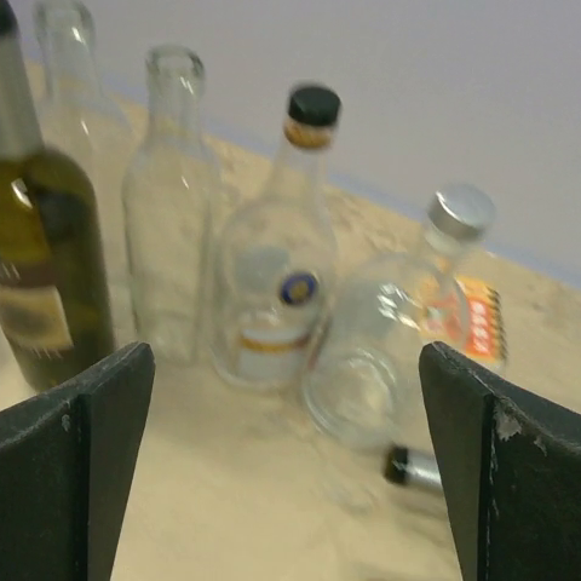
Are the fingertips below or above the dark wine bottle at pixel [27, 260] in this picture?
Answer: below
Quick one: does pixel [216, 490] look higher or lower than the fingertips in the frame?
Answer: lower
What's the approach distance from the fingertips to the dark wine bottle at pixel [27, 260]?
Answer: 4.4 in
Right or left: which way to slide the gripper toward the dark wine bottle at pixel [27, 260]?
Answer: left
